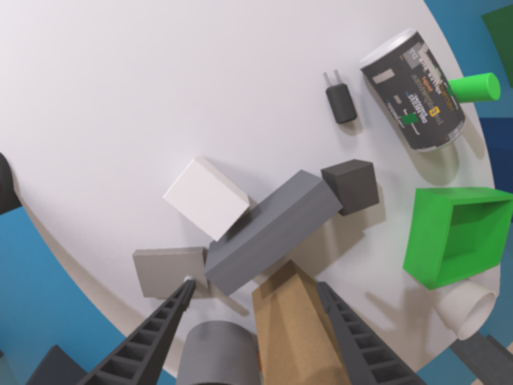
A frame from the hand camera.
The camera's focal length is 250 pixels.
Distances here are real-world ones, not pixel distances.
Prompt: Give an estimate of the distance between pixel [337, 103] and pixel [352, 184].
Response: 79 millimetres

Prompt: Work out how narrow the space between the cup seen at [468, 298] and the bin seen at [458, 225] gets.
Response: 10 millimetres

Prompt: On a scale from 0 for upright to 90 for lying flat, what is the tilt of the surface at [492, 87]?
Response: 89°

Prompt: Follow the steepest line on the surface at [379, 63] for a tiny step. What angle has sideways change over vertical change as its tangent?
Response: 26°

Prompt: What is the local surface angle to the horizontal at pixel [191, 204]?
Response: 0°

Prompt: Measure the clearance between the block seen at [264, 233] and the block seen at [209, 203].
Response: 8 millimetres

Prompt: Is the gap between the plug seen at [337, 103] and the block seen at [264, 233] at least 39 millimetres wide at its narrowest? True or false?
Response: true

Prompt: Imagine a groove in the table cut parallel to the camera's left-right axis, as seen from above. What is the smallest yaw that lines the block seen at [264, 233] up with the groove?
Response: 39°

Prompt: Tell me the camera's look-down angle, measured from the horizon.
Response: 77°

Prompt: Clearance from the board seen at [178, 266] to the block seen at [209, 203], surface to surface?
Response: 29 millimetres

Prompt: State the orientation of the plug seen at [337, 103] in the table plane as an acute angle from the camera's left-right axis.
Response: 70°

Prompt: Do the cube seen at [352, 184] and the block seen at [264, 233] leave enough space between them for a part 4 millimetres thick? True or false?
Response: true

